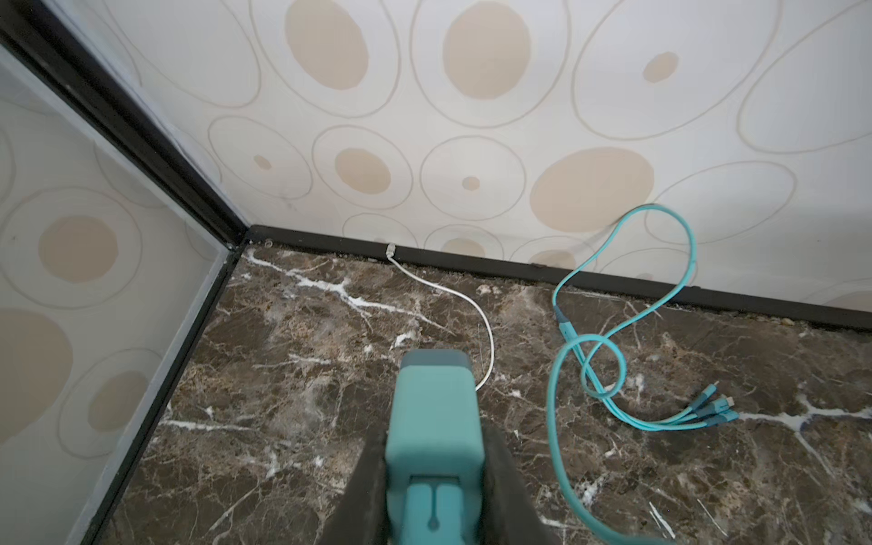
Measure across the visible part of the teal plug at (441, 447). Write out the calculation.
Actual size ≈ 2.5 cm
Edge pixels: (385, 447), (483, 447)
Size in pixels = 483 − 385 = 98 px
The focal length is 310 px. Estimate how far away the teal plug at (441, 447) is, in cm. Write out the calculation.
Depth = focal length × actual size ÷ size in pixels = 310 × 2.5 ÷ 98 = 7.9 cm
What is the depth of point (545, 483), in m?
0.27
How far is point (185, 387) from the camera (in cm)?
31.8
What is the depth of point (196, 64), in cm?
24.3
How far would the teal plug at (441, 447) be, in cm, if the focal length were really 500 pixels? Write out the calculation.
Depth = focal length × actual size ÷ size in pixels = 500 × 2.5 ÷ 98 = 12.8 cm
